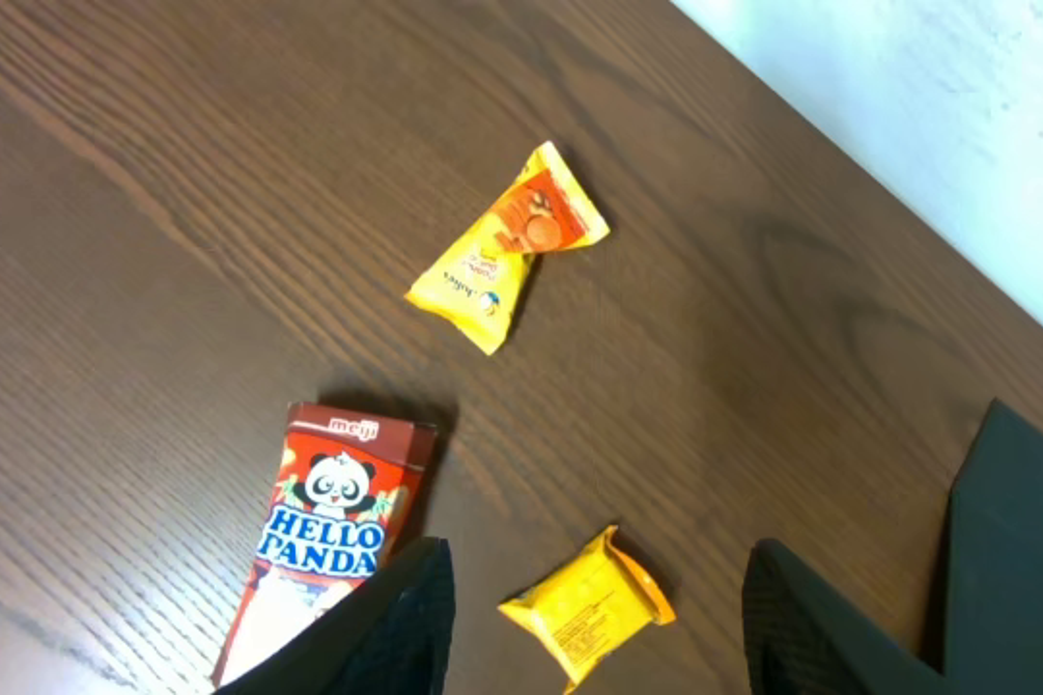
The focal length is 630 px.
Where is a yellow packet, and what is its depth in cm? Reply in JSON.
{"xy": [599, 599], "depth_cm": 34.5}
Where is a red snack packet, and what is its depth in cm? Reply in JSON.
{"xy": [354, 454], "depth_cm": 31.4}
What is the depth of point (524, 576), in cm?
36.4
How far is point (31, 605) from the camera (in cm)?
31.5
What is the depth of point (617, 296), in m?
0.41
